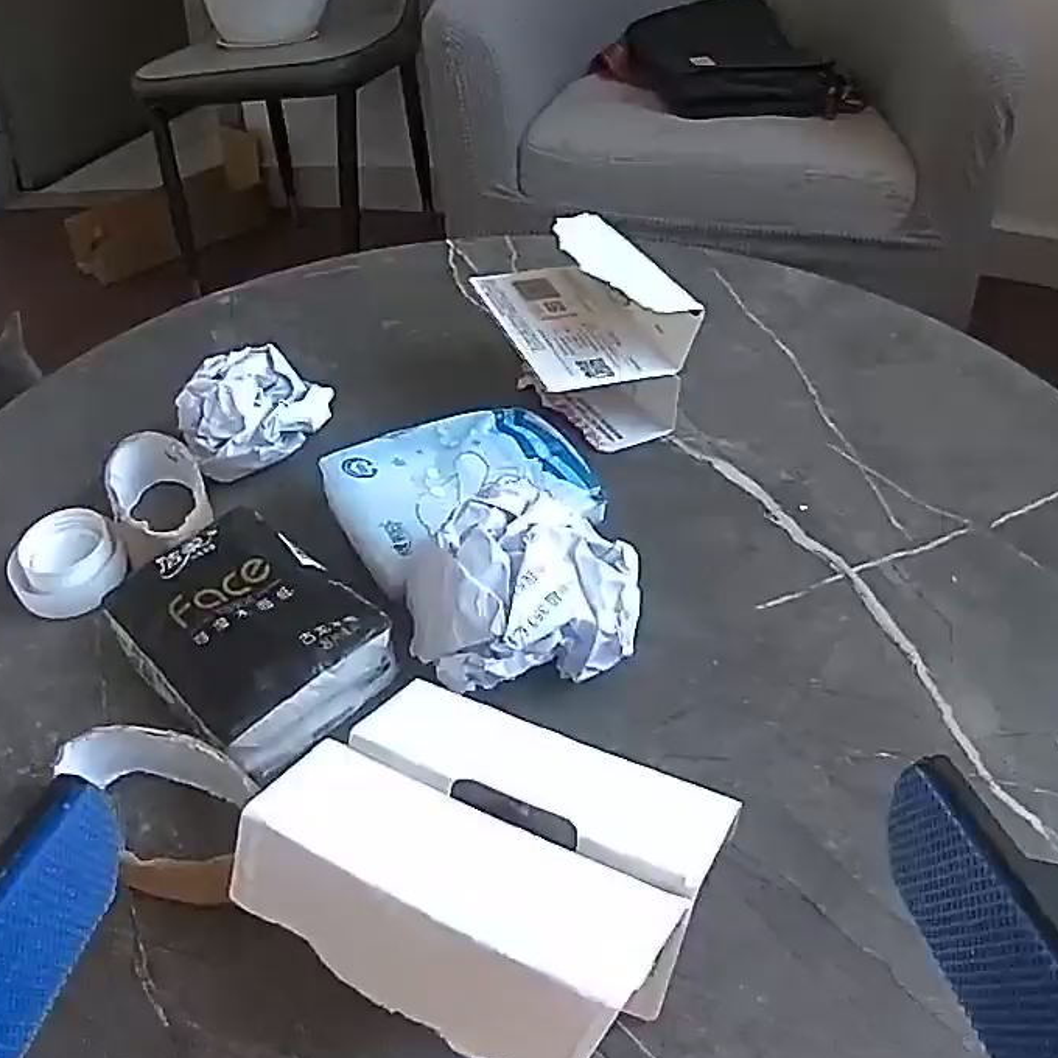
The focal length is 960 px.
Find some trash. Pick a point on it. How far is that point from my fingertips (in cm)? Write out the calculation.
Where the fingertips would meet: pixel (507, 757), depth ≈ 12.9 cm
Trash: pixel (248, 411), depth ≈ 30.6 cm
Forward = object depth - fingertip depth = 30.6 - 12.9 = 17.7 cm
Right of the fingertips ≈ -8.4 cm
Down from the fingertips ≈ -6.4 cm
Total distance = √(forward² + right² + down²) = √(17.7² + (-8.4)² + (-6.4)²) = 20.6 cm
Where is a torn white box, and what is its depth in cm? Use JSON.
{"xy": [515, 945], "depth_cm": 13.9}
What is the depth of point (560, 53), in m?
1.226
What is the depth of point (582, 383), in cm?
31.1
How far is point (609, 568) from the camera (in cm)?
24.3
